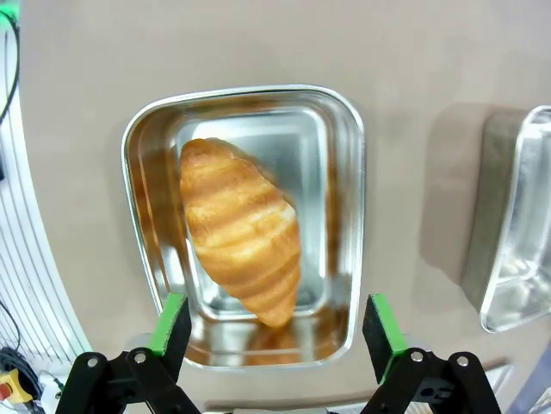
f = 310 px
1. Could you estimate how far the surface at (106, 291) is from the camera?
24.9 centimetres
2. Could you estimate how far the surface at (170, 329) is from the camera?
10.7 centimetres
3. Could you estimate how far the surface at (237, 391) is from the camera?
29.3 centimetres
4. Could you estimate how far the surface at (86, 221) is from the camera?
22.5 centimetres
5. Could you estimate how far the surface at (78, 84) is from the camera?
18.7 centimetres
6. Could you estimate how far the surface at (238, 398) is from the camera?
29.8 centimetres
